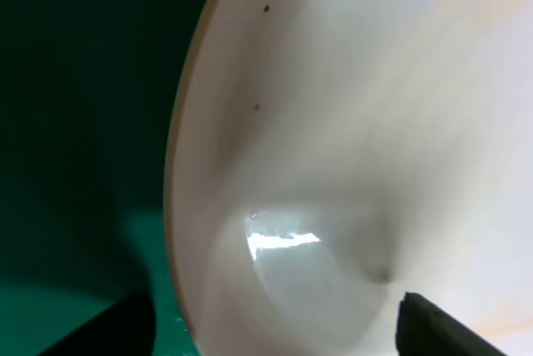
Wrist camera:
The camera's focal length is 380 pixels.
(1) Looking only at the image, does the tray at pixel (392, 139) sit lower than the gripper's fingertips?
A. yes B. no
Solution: B
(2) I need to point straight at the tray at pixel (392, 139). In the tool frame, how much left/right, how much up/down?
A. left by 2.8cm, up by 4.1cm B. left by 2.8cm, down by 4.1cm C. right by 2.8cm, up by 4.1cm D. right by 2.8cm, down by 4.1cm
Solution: C
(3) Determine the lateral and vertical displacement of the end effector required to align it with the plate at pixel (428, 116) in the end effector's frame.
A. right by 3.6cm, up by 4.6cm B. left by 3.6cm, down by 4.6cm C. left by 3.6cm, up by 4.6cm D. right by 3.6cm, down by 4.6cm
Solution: A
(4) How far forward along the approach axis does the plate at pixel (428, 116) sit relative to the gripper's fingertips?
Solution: 1.4cm.
